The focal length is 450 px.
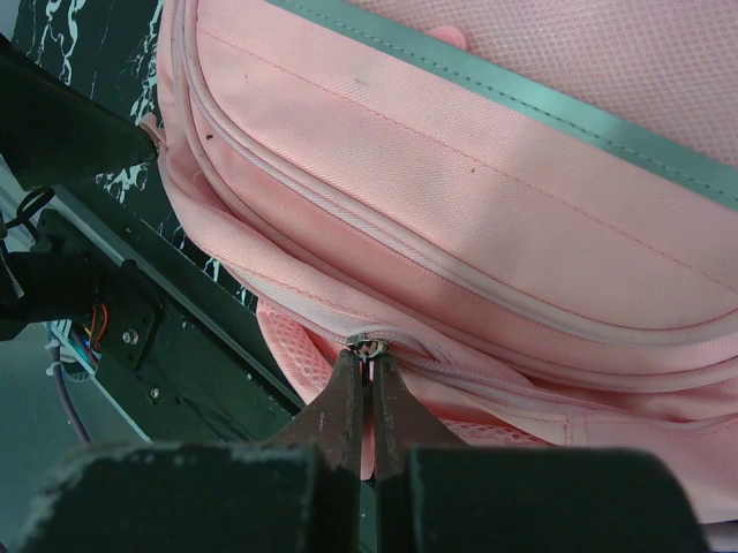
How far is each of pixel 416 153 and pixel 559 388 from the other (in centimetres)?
9.4

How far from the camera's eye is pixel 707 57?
0.111 metres

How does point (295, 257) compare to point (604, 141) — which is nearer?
point (604, 141)

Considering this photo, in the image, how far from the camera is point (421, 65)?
140mm

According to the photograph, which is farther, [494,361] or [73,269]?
[73,269]

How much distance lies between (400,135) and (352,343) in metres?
0.069

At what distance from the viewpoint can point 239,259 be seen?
16.7cm

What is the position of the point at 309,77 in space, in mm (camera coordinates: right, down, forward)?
(-22, -71, 157)

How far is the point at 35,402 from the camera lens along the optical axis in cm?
49.2

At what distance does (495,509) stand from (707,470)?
154 millimetres

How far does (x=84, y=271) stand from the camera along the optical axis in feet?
1.332

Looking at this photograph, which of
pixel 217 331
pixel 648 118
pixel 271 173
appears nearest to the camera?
pixel 648 118

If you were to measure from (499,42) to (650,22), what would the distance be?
3.8 cm

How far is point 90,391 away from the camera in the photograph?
0.445 meters

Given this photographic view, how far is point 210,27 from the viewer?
0.168 meters

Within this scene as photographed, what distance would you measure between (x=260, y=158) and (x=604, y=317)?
0.419 feet

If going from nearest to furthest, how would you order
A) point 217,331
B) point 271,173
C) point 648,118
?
point 648,118
point 271,173
point 217,331

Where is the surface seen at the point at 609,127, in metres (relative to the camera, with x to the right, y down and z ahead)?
(0.064, -0.042, 0.122)

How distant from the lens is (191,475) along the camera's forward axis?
1.38 inches

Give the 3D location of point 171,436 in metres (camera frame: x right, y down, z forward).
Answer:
(-0.177, 0.135, 0.392)

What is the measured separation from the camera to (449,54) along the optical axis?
5.32 inches

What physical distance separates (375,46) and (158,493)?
145 mm
